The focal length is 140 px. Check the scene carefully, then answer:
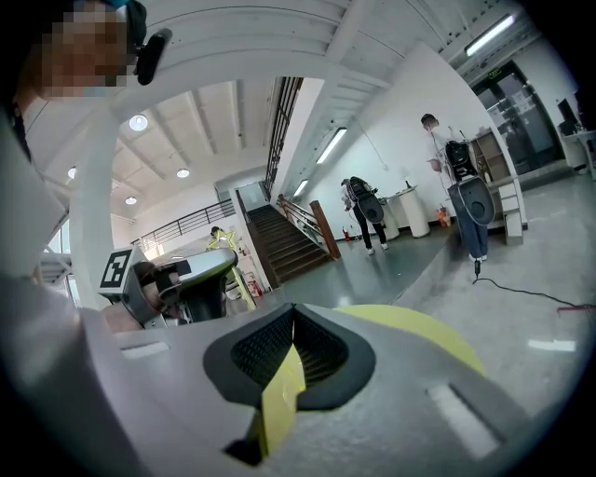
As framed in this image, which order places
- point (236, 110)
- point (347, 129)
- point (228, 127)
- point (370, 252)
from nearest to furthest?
point (370, 252) → point (347, 129) → point (236, 110) → point (228, 127)

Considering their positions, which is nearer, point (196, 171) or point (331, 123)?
point (331, 123)

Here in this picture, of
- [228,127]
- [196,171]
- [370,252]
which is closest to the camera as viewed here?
[370,252]

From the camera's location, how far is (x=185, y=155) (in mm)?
5119

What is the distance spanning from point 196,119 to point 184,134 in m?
0.95

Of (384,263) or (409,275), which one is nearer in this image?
(409,275)

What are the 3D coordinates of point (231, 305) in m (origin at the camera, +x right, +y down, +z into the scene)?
(-1.223, 1.291, 2.335)

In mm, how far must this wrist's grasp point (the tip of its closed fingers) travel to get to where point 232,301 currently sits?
3044

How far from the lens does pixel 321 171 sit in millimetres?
4031

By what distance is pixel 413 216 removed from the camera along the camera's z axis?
1722 millimetres

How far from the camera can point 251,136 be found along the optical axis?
232.77 inches

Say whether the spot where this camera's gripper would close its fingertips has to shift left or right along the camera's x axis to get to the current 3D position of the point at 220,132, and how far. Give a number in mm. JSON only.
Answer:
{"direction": "left", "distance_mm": 3400}

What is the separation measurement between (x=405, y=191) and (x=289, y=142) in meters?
2.33

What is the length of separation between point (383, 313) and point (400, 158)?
8.673 ft

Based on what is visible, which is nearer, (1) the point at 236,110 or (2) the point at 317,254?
(2) the point at 317,254

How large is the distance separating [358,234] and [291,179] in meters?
2.49

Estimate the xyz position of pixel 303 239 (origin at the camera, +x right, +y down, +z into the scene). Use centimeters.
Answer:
(15.2, 9.2, 340.8)

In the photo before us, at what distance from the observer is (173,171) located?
17.663 feet

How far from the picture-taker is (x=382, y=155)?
7.088 ft

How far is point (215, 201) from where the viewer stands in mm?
6085

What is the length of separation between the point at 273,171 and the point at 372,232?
3732mm

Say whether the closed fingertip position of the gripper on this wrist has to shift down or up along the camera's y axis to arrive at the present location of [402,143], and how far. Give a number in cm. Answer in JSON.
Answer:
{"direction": "up", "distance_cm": 155.4}

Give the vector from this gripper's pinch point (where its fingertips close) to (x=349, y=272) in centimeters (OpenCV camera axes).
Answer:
(72.6, 44.3, 170.9)

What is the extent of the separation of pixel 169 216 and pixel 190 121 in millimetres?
4367

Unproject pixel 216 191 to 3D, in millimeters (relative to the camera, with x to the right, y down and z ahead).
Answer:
(-3973, -2211, 6230)

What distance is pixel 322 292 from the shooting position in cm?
159.5

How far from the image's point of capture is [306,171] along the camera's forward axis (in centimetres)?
421.6
